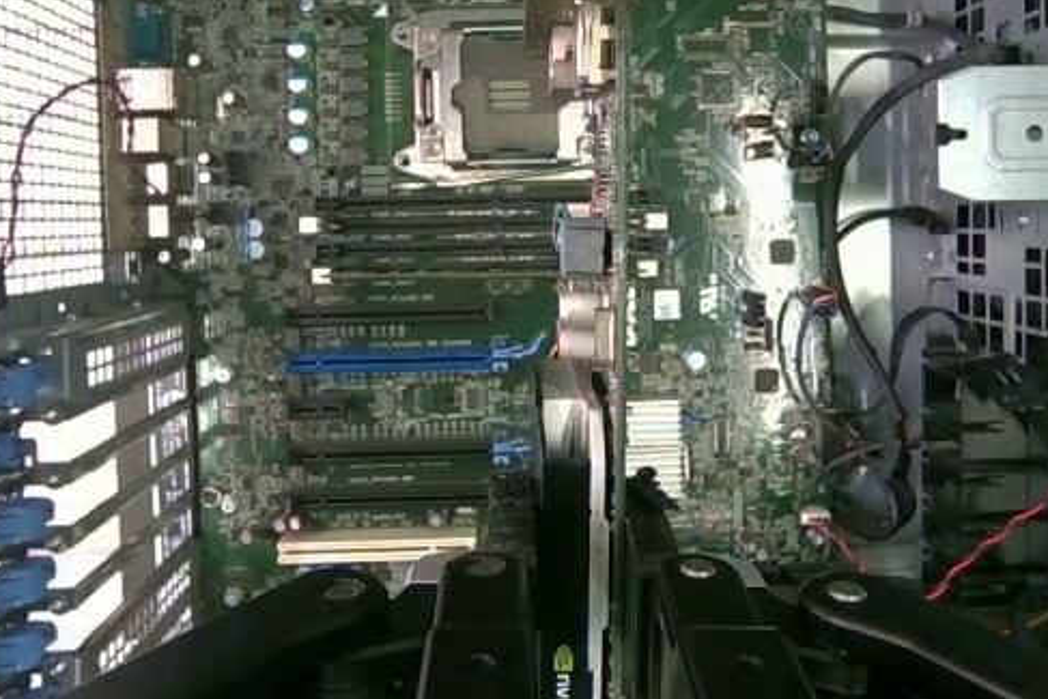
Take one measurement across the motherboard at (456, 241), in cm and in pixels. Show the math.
Physical size ≈ 28.6 cm
Endpoints: (171, 250), (816, 231)
Size in pixels = √((816 − 171)² + (250 − 231)²) = 645 px
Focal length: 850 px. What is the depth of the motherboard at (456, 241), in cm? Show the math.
Distance from the camera = focal length × physical size / size in pixels = 850 × 28.6 / 645 = 37.7 cm
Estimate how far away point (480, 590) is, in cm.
9.9
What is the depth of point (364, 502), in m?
0.376
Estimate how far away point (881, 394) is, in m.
0.387
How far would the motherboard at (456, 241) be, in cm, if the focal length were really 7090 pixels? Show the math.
Distance from the camera = focal length × physical size / size in pixels = 7090 × 28.6 / 645 = 314.4 cm
